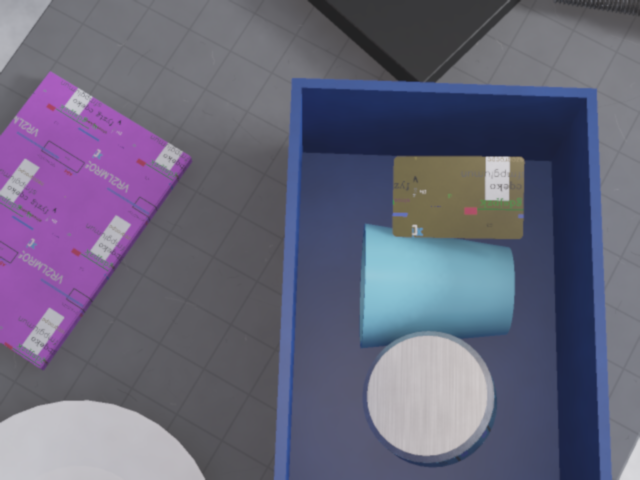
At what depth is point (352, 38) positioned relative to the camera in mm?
909

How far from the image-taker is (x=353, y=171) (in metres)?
0.878

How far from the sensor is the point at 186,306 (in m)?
0.850

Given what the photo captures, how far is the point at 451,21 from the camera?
0.889m

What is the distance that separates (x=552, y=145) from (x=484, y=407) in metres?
0.215

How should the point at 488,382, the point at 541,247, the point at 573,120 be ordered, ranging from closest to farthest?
the point at 488,382
the point at 573,120
the point at 541,247

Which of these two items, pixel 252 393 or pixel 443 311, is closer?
pixel 443 311

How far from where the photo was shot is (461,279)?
77.5 cm

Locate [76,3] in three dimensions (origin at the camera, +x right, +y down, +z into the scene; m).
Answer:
(-0.190, -0.185, 0.920)

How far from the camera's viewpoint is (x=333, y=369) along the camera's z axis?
2.737ft

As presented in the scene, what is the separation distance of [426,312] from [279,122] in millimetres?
207

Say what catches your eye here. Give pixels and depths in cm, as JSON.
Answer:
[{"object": "cup", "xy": [432, 287], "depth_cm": 77.1}, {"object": "can", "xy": [430, 399], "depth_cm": 75.2}]

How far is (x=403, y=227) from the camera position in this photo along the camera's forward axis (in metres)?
0.786

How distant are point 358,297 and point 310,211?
7.4 centimetres

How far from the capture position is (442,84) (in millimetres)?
772

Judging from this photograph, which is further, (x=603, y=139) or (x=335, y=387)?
(x=603, y=139)

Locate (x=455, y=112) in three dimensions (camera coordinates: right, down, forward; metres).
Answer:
(0.092, -0.087, 0.801)

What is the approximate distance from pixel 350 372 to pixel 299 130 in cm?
18.3
